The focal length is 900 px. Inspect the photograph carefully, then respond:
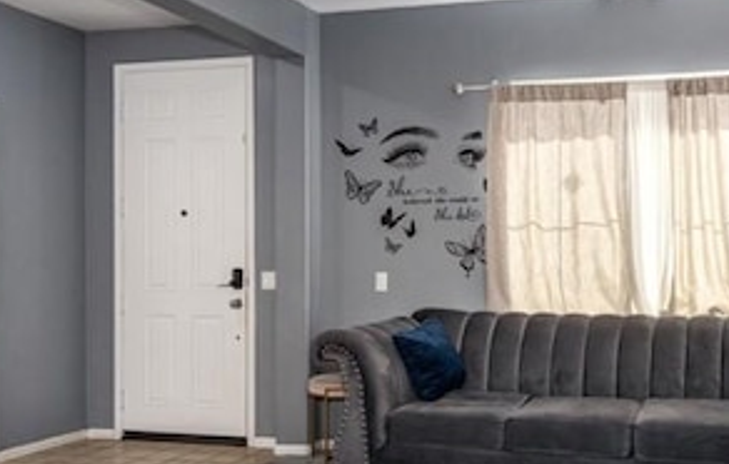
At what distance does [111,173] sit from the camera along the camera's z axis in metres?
6.14

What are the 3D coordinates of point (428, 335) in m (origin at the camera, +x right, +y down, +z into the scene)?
(0.33, 0.53, 4.57)

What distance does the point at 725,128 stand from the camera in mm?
4590

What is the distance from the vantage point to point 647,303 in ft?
15.5

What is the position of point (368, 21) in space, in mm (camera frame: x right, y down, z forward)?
(40, -1250, 5475)

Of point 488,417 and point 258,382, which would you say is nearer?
point 488,417

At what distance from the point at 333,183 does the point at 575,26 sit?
1692 mm

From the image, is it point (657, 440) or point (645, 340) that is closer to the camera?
point (657, 440)

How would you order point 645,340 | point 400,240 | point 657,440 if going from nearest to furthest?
point 657,440, point 645,340, point 400,240

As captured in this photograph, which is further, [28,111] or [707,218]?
[28,111]

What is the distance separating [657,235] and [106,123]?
3.61m

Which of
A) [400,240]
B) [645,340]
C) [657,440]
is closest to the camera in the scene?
[657,440]

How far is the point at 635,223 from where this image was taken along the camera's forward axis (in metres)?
4.75

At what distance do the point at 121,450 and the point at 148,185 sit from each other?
1.67m

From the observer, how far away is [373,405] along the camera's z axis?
427cm

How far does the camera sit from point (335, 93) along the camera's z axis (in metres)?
5.53

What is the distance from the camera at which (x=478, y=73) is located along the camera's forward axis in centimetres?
521

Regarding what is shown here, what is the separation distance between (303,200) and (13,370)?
197 centimetres

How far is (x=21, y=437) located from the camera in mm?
5608

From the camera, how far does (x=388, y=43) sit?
542cm

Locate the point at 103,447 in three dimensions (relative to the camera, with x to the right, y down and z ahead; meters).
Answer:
(-1.59, 1.35, 5.79)

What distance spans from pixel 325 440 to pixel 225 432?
791mm

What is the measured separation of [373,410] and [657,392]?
1.40 metres
